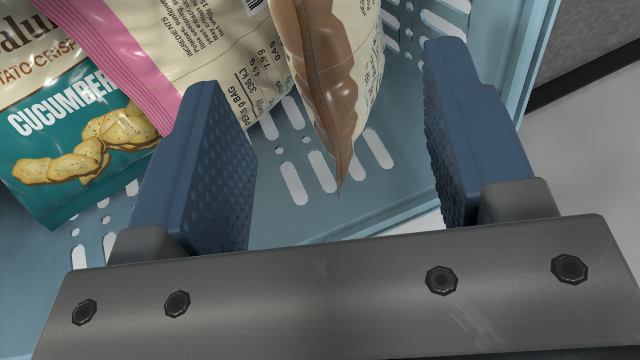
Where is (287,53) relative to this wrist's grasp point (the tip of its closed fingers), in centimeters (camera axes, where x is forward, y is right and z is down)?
(3.0, -1.5, -2.7)

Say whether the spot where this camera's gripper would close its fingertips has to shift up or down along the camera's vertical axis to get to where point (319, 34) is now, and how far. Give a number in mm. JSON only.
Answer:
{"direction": "up", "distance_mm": 23}

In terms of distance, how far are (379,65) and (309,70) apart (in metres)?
0.056

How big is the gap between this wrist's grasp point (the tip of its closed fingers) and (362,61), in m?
0.034

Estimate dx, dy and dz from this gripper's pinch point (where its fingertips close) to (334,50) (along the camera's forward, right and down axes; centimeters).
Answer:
(0.4, 0.2, -2.0)

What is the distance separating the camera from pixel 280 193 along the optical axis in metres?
0.219

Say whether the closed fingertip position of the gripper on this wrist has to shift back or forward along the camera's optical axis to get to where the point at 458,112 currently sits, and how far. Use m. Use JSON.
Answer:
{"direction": "back", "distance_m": 0.038}

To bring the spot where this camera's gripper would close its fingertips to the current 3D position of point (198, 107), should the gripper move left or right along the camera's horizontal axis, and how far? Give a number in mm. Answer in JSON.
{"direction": "left", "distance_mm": 36}

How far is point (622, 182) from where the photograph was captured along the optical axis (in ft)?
4.529

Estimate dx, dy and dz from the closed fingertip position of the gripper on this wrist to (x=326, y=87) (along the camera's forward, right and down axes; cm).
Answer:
(1.4, -0.1, -1.0)

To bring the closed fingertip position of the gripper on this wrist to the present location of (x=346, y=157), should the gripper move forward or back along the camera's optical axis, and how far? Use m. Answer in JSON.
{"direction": "forward", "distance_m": 0.043}

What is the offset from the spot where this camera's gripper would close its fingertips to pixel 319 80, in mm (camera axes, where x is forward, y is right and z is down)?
(10, -3, -11)

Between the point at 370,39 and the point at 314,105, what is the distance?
1.22 inches

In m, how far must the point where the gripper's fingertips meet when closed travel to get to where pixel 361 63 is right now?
0.033

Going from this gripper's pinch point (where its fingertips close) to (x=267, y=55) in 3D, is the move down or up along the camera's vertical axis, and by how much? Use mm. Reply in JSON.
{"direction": "up", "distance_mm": 37}

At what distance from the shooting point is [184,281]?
71 mm

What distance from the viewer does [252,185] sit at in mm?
138

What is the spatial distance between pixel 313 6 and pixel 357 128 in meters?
0.062

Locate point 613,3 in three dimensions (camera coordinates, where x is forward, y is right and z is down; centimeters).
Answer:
(148.9, 106.8, -64.2)

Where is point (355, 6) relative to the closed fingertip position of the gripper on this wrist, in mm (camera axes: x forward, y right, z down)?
(8, 9, -36)
